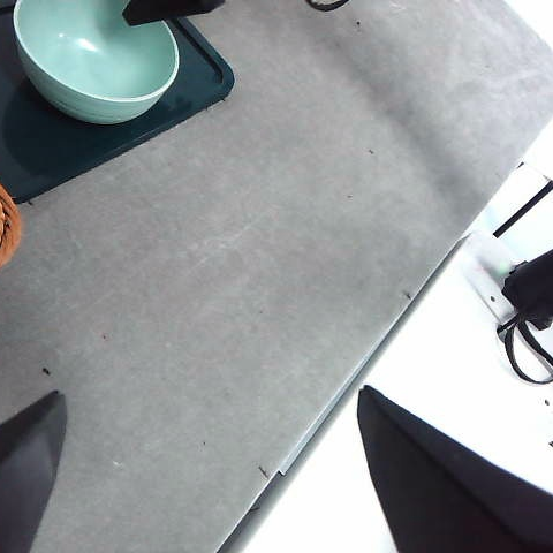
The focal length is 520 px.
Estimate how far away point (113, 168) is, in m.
0.42
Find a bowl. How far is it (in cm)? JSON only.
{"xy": [96, 57], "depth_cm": 44.6}
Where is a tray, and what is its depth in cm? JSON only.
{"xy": [22, 127], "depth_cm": 39.6}
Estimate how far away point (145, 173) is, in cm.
42.5
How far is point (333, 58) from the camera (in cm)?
58.7
